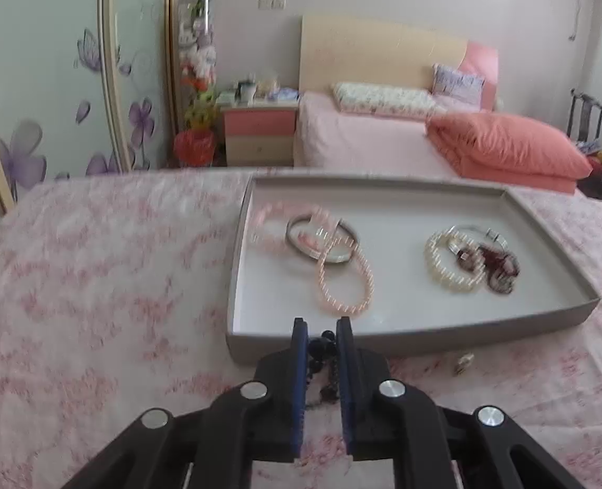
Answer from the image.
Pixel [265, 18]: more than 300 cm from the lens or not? nope
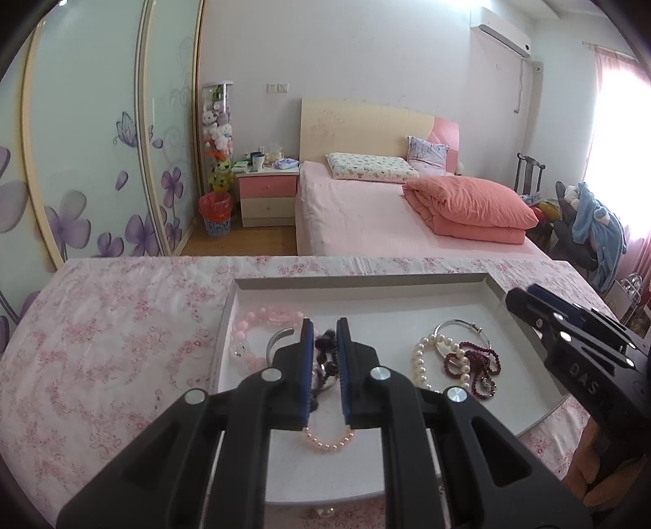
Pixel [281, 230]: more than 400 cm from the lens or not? nope
